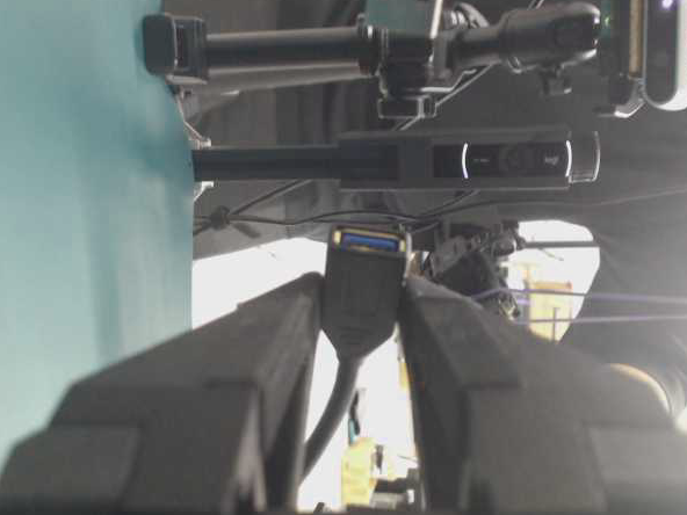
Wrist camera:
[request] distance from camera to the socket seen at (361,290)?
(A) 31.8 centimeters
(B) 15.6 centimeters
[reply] (B)
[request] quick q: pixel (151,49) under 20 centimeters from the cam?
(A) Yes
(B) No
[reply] (B)
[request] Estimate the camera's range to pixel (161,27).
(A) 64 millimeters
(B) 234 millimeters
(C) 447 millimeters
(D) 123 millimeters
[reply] (C)
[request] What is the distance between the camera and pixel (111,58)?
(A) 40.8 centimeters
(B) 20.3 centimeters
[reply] (A)
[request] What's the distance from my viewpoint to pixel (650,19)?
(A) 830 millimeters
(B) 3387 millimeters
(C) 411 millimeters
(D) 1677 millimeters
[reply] (C)
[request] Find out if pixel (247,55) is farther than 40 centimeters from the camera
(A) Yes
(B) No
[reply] (A)
